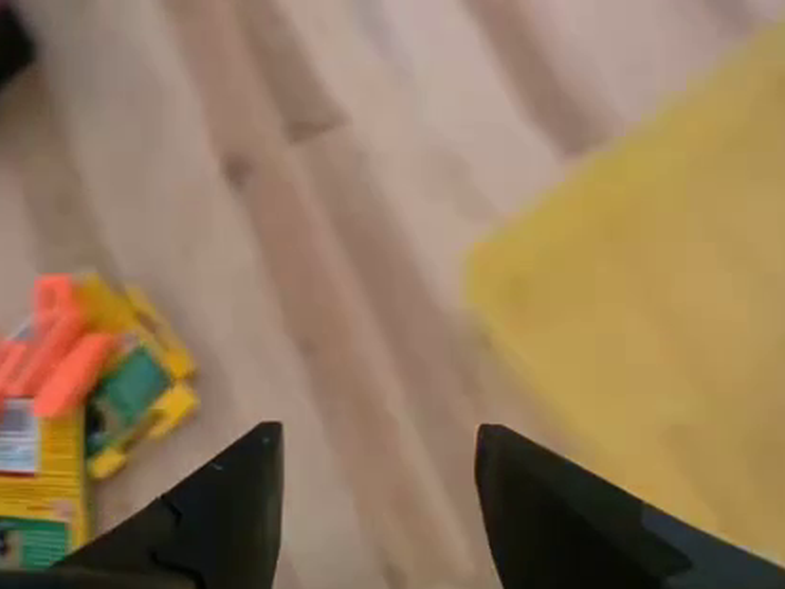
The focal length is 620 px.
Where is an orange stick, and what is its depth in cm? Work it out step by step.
Position in the image: (71, 381)
Edges: (45, 417), (108, 334)
Apparent span = √((108 − 45)² + (417 − 334)²) = 104 px
Physical span ≈ 5.3 cm
Distance from the camera = focal length × physical span / apparent span = 620 × 5.3 / 104 = 31.6 cm
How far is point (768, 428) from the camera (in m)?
0.286
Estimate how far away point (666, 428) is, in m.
0.295
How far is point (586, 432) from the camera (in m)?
0.302
